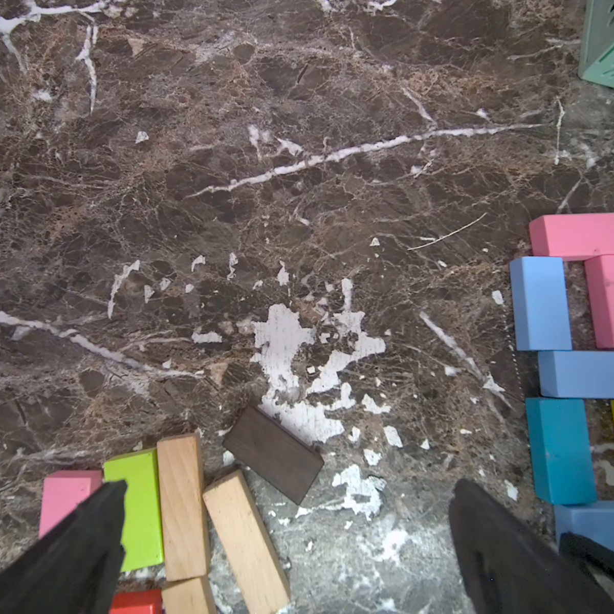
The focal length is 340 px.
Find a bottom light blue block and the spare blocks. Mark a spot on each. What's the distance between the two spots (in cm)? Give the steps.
Bottom light blue block: pixel (610, 529), depth ≈ 21.4 cm
Spare blocks: pixel (180, 511), depth ≈ 20.8 cm
Gap in the image plane ≈ 26.7 cm
Depth gap = 21.4 − 20.8 = 0.6 cm
Total distance = √(gap in the image plane² + depth gap²) = √(26.7² + 0.6²) = 26.7 cm
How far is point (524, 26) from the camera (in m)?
0.283
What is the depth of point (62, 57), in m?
0.269
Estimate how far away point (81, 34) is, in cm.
27.2
